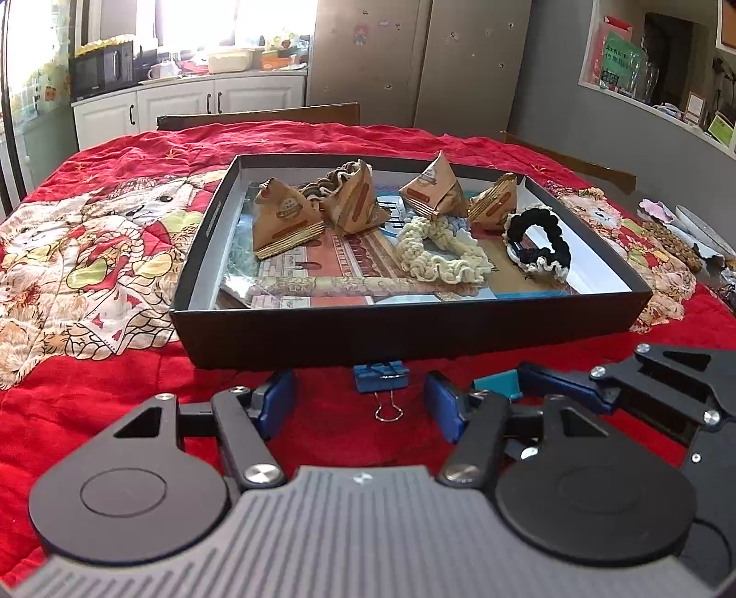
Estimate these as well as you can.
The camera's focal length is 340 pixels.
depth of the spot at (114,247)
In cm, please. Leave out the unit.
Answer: 23.0
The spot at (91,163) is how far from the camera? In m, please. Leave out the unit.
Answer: 0.375
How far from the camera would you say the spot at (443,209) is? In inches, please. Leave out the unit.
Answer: 9.7
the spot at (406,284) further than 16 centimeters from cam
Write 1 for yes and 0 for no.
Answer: 1
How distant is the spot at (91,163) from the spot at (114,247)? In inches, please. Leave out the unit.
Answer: 12.0
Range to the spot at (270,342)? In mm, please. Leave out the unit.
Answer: 155
